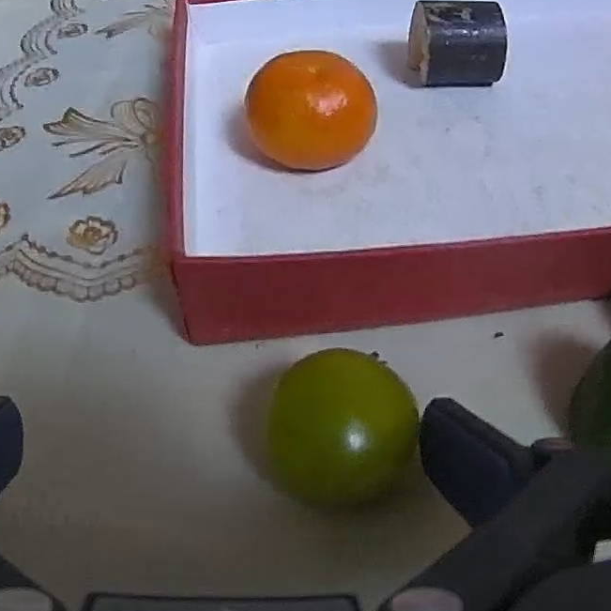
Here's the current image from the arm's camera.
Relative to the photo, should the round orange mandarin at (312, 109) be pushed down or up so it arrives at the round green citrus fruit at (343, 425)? Down.
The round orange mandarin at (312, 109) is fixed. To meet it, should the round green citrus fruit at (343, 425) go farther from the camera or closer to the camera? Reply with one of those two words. Farther.
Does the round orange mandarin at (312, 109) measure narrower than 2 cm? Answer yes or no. No.
